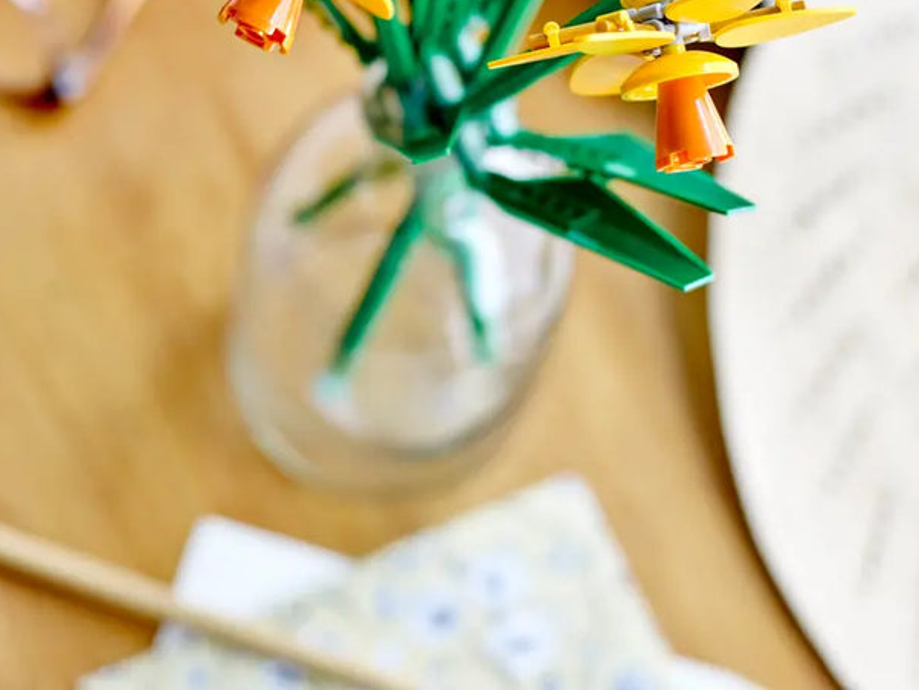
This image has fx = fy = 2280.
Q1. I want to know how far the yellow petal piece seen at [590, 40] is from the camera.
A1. 40.9 centimetres

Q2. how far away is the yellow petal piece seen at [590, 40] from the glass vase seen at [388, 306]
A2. 19.9 centimetres

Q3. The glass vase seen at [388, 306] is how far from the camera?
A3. 59.6 centimetres

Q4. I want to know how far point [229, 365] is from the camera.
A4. 65.9 centimetres

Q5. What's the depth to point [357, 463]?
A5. 63.3 centimetres

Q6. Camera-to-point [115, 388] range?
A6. 65.9 centimetres

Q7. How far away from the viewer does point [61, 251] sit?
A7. 67.7 centimetres

